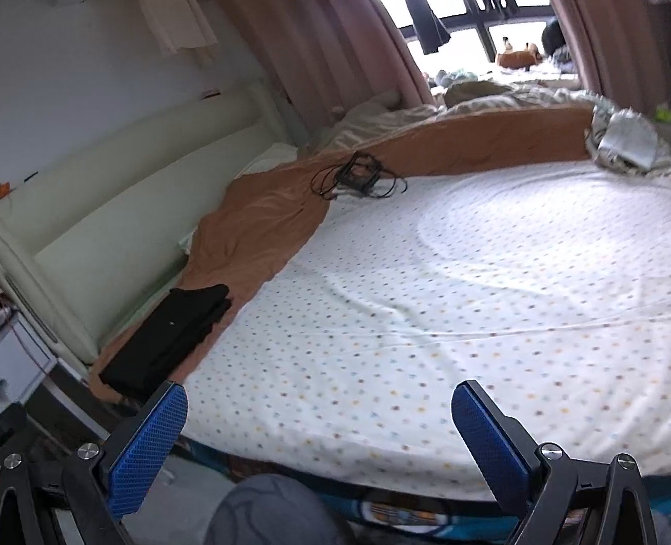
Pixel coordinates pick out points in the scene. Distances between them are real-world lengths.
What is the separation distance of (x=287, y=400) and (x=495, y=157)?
0.879 m

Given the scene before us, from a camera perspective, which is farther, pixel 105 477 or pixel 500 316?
pixel 500 316

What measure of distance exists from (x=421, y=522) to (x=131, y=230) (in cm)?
132.7

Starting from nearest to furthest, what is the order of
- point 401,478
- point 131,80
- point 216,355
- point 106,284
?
point 401,478 < point 216,355 < point 106,284 < point 131,80

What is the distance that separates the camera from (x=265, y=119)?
74.89 inches

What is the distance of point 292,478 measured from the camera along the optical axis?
36.5 cm

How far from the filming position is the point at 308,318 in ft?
1.735

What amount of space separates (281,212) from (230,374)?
726 millimetres

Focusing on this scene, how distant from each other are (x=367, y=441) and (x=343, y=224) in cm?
60.9

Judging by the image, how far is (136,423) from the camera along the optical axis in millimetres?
71

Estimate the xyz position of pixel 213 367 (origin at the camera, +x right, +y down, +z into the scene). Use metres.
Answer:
(-0.213, 0.165, 0.511)

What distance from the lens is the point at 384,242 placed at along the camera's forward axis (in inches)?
26.06

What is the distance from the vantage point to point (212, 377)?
487mm

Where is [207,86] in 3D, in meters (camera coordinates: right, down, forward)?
(-0.783, -1.193, 1.640)

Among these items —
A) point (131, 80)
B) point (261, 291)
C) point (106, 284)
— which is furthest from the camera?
point (131, 80)

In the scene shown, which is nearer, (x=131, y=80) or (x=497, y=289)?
(x=497, y=289)

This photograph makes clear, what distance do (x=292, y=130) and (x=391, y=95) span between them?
709mm

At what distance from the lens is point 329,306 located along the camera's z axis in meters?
0.534

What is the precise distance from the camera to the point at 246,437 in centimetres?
36.8

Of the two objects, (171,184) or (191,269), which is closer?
(191,269)

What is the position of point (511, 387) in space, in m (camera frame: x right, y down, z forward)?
(0.188, 0.118, 0.283)

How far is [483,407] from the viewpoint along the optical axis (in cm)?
8.5

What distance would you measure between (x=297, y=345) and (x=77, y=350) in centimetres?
85.6
